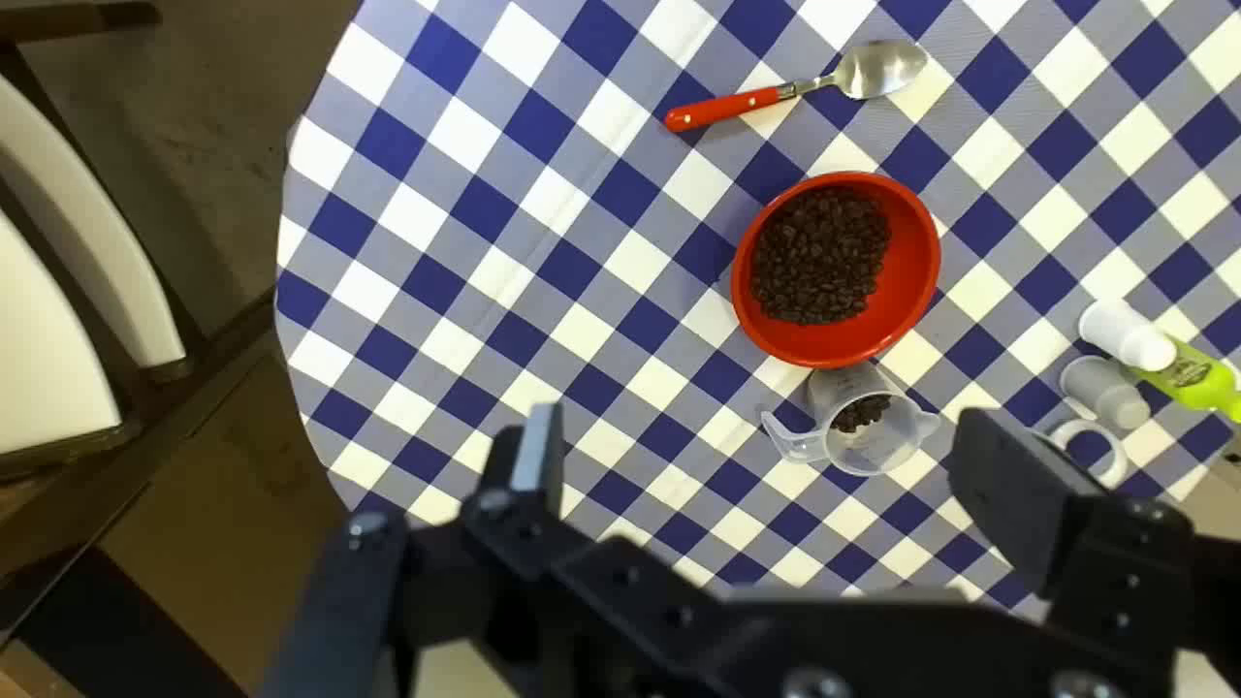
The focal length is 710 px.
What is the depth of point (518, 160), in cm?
57.0
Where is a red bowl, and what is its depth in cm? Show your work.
Location: (908, 262)
Edge pixels: (751, 338), (921, 202)
Apparent size = sqrt((921 - 751)**2 + (338 - 202)**2) = 218 px
Actual size ~ 16.5 cm
Distance = focal length * actual size / apparent size = 710 * 16.5 / 218 = 53.7 cm
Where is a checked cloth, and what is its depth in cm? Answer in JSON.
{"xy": [582, 335], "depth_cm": 63.6}
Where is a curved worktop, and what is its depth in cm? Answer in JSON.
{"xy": [582, 253], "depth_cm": 60.4}
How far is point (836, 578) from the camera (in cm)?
76.6
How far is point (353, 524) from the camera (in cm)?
10.3
